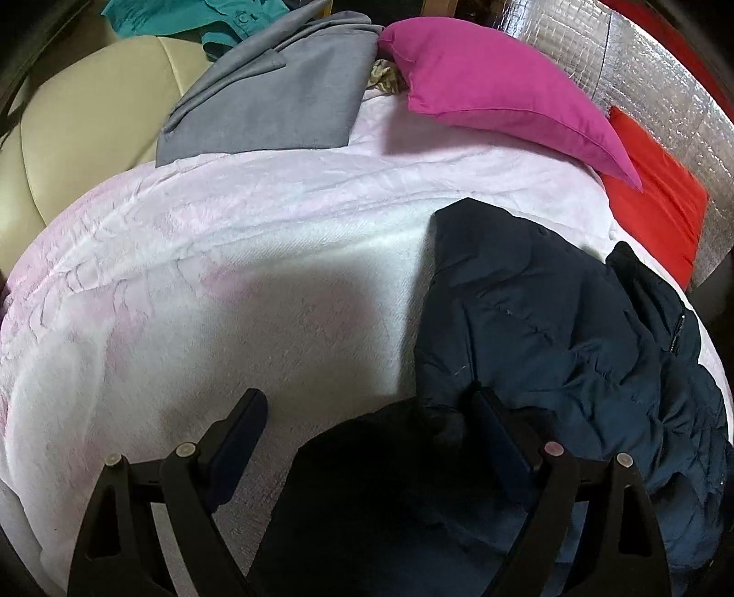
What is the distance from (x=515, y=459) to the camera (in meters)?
0.070

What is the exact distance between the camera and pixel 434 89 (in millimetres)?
201

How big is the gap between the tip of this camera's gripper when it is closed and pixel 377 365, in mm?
13

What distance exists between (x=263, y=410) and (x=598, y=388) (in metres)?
0.152

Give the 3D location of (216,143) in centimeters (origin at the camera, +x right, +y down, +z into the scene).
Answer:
(-18.2, -20.8, 25.9)

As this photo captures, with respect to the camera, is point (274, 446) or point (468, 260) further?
point (468, 260)

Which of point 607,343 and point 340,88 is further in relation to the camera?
point 340,88

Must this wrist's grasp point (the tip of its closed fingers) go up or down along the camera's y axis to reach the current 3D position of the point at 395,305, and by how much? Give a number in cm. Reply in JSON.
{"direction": "up", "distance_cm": 4.0}

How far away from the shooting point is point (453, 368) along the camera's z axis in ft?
0.352

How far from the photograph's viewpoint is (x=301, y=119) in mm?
284

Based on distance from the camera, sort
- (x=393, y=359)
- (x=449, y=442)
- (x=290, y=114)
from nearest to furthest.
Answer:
(x=449, y=442) < (x=393, y=359) < (x=290, y=114)

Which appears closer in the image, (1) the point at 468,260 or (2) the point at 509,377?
(2) the point at 509,377

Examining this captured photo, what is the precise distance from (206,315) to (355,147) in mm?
292

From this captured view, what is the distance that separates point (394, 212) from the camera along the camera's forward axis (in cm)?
20.1

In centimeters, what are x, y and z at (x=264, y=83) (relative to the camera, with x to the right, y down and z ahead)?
(-13.6, -30.7, 26.1)

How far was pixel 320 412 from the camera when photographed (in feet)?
0.392

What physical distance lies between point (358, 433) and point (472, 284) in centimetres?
8.5

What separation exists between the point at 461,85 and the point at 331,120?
173mm

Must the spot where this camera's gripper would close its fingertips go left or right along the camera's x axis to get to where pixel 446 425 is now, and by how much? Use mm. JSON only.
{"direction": "right", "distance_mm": 30}

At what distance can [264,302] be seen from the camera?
0.147 metres

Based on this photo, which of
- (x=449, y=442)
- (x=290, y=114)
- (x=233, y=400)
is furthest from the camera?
(x=290, y=114)

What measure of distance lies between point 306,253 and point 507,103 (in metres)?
0.260

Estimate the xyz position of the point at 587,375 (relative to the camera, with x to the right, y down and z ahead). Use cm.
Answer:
(10.3, 2.8, 9.9)

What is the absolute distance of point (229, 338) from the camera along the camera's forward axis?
13.3 centimetres

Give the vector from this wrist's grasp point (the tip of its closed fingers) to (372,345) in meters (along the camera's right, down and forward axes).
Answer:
(0.003, -0.019, 0.012)

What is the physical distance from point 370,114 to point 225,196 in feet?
0.883

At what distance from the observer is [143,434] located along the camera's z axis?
0.097 metres
